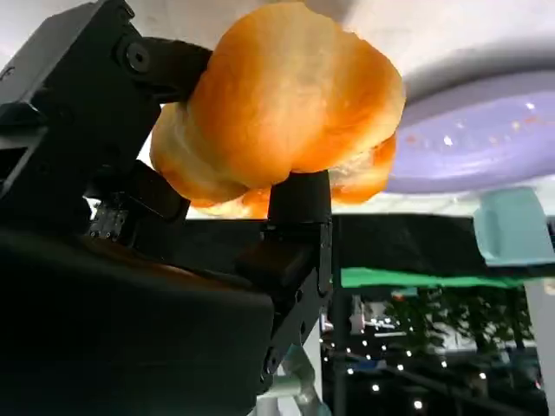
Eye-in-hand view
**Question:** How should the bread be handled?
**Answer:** Gently, without squashing it

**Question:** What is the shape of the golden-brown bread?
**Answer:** Rounded and lumpy

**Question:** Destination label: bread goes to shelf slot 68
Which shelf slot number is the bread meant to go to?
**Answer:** The bread should go to shelf slot 68.

**Question:** For my depth test, please say which of the plate near x=477, y=139 and the point at x=535, y=230 is the farther object.
**Answer:** the point at x=535, y=230

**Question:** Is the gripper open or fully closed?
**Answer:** Open, with bread by its fingers

